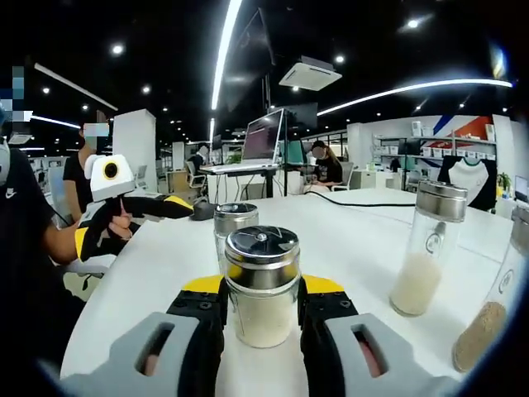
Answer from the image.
In a depth image where larger numbers mean farther from the camera, which would have the smaller value, the bottle seen at (263, 275) or the laptop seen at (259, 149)? the bottle
Using top-left origin pixel coordinates, which of the laptop or the bottle seen at (263, 275) has the minimum vertical coordinate? the laptop
Relative to the metal cap seen at (261, 252), does the laptop belong to the foreground or the background of the shot? the background
